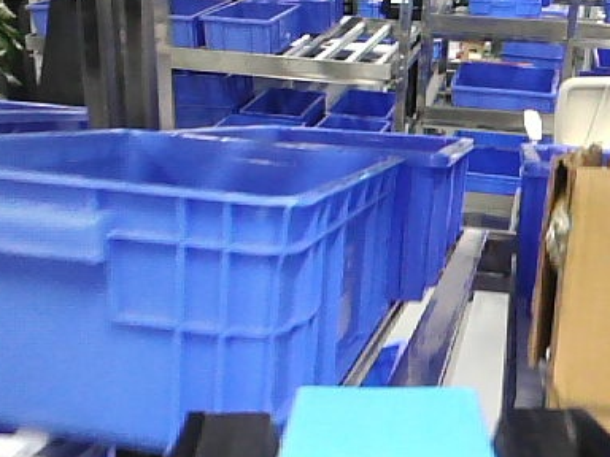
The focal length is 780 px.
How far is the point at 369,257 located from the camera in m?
0.69

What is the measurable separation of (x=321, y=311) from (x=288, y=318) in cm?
6.3

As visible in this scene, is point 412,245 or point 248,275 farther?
point 412,245

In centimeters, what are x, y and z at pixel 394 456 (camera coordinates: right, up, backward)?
(1.2, -3.0, -9.9)

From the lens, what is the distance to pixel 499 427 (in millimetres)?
105

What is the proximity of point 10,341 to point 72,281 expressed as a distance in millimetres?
60

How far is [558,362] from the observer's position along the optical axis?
0.50 m

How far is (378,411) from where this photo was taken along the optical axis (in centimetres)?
11.0

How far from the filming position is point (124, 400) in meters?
0.46

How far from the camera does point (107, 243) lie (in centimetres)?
43.9

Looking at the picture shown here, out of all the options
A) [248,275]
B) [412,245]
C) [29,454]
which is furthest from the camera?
[412,245]

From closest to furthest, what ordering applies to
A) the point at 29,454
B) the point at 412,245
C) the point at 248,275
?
the point at 248,275 → the point at 29,454 → the point at 412,245

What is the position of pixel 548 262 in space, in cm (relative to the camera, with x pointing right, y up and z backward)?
(17.2, -2.4, -53.5)

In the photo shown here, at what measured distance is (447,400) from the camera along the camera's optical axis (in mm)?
113

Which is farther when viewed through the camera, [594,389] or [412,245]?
[412,245]

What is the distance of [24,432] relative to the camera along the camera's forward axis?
1.612ft

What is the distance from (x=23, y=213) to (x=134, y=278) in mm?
69

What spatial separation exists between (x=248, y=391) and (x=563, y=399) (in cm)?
21.0

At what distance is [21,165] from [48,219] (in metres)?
0.29

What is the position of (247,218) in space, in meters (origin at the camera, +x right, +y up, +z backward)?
(-0.031, 0.006, -0.424)

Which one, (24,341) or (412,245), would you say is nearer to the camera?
(24,341)

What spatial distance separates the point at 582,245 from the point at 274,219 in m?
0.19

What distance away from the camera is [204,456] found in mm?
99
